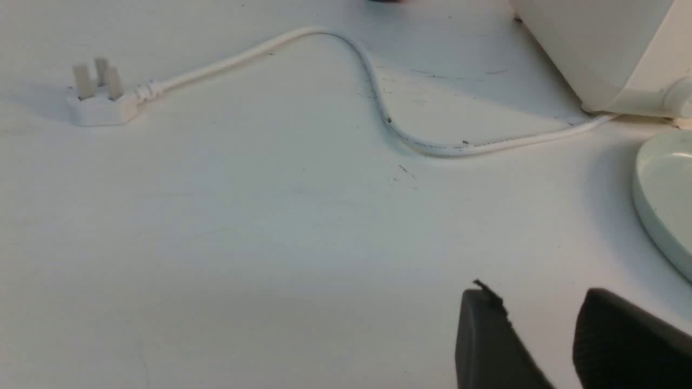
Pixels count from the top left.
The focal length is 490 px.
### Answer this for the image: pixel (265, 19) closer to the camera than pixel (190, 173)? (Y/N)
N

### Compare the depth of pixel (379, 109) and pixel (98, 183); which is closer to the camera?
Pixel (98, 183)

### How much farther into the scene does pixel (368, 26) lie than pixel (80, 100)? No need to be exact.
15 cm

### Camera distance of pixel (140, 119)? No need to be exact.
28 cm

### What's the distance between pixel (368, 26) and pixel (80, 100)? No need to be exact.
25 cm

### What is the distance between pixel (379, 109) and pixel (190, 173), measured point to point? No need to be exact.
14 cm

